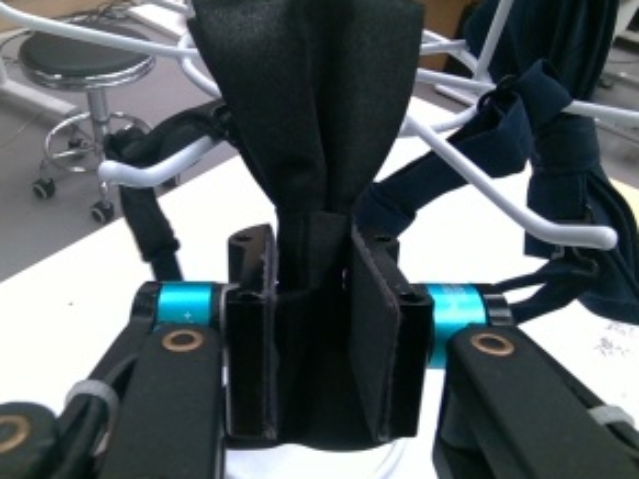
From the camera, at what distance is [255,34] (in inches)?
2.91

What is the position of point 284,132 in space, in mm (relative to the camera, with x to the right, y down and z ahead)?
(-6, -17, 76)

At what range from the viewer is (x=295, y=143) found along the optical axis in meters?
0.077

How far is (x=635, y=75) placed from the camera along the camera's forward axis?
2481 mm

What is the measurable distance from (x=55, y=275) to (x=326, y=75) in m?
0.343

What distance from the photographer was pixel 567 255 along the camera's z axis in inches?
6.32

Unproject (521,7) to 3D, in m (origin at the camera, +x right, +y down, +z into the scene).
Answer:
(0.060, -0.069, 0.150)

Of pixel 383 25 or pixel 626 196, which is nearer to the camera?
pixel 383 25

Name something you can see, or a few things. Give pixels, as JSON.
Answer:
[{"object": "black bow tie", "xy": [308, 88]}]

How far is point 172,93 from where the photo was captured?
5.871 ft

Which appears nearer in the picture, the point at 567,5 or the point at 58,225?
the point at 567,5

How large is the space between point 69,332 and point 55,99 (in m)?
1.564

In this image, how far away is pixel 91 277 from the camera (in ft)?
1.151

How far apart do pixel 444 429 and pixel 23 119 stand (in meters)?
1.856

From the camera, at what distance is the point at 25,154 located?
1411 millimetres

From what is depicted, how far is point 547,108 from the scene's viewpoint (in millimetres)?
141

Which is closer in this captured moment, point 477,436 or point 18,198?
point 477,436

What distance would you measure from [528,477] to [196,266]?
1.053 ft
